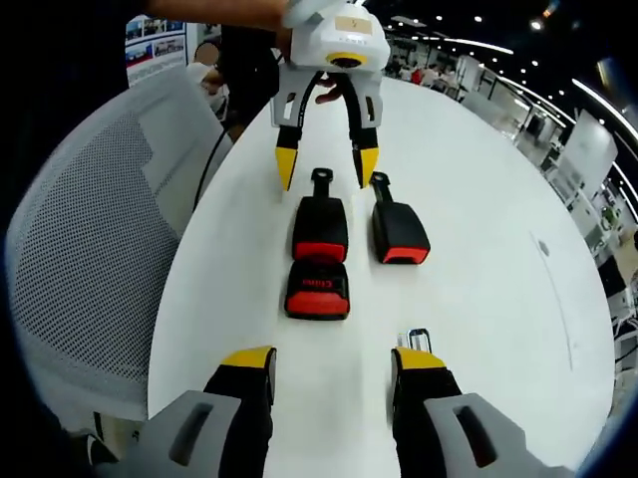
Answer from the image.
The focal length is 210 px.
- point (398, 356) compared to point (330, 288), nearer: point (398, 356)
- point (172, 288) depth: 6.8 in
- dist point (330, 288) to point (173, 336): 6.1 in
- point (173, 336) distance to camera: 5.7 in
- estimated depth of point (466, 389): 5.3 in
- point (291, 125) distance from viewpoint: 7.0 in
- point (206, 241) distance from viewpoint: 8.2 in
